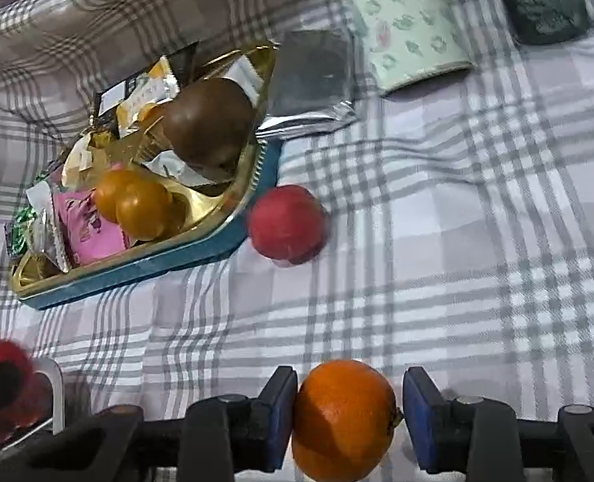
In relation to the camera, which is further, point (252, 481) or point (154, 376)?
point (154, 376)

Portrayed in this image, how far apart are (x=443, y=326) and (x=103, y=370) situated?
0.766 ft

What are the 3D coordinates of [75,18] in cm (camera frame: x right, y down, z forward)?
(-20.0, -19.5, 37.6)

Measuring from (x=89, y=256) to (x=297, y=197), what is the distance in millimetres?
184

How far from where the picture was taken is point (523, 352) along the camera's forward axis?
0.18 m

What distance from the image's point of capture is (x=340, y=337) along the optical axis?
236 millimetres

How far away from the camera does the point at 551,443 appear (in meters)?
0.08

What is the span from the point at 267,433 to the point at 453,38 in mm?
261

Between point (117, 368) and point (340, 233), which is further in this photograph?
point (117, 368)

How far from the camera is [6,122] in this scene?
0.49 m

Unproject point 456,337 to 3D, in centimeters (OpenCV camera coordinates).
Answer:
(6.8, 4.2, 20.3)

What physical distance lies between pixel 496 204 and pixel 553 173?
0.03m

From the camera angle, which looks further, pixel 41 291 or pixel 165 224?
pixel 41 291

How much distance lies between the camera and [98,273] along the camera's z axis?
1.133 ft

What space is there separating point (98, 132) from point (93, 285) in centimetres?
15.9

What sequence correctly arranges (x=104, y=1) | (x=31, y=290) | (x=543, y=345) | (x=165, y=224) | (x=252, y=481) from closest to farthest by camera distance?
1. (x=543, y=345)
2. (x=252, y=481)
3. (x=165, y=224)
4. (x=104, y=1)
5. (x=31, y=290)

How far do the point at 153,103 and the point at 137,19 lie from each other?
0.319 feet

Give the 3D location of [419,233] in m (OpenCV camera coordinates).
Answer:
(0.061, -0.004, 0.243)

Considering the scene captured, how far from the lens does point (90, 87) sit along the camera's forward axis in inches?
18.91

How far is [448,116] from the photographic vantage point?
0.889ft

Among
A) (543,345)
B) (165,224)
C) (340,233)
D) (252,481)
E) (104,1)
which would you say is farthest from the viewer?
(104,1)

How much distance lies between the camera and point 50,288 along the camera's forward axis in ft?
1.25

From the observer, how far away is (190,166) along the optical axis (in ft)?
1.09
